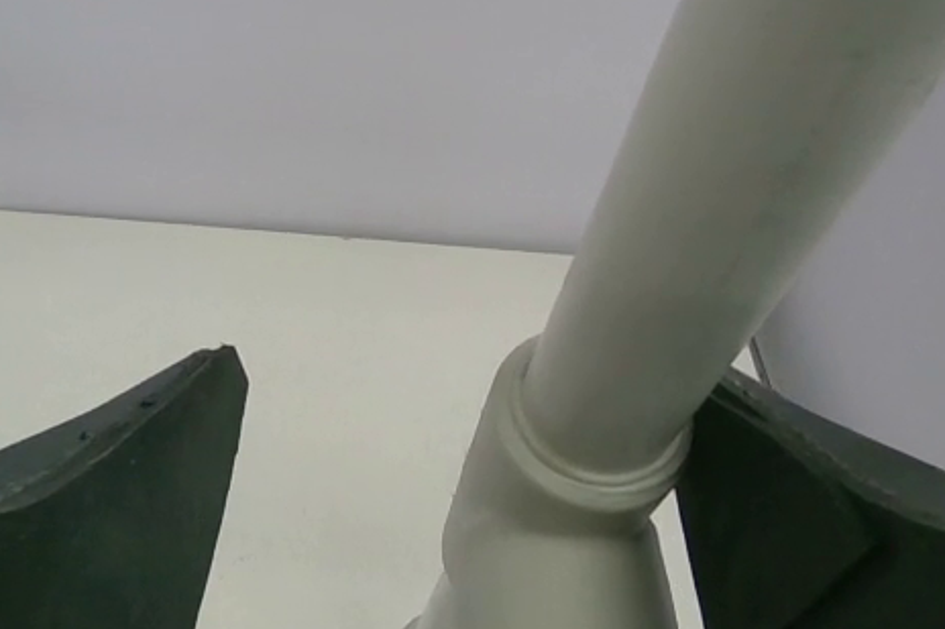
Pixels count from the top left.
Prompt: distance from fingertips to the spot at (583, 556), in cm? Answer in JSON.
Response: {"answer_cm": 4.3}

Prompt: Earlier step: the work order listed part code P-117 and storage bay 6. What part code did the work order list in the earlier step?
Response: P-117

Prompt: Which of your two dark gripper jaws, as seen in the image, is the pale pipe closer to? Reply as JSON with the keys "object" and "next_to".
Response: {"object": "pale pipe", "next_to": "right gripper jaw"}

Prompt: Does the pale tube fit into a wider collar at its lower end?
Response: Yes, it goes into a wider collar.

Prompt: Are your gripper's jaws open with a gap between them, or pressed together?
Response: They are open, with a gap between them.

